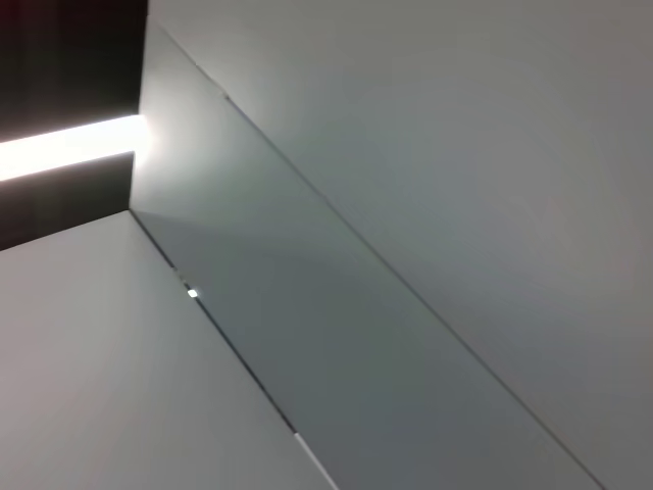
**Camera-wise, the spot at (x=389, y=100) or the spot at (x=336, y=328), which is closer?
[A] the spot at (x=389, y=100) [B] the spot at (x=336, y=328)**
A

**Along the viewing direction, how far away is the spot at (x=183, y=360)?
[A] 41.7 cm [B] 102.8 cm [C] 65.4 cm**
B

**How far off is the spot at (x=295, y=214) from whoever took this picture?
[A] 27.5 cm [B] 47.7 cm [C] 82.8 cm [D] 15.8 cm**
C

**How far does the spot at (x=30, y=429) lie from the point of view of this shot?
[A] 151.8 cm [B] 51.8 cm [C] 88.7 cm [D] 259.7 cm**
C

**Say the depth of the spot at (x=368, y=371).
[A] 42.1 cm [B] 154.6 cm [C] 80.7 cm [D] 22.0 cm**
C

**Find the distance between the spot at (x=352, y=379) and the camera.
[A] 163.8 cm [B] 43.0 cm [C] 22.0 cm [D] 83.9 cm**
D

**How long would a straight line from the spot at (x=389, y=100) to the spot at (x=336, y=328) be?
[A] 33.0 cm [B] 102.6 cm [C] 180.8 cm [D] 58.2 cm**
A

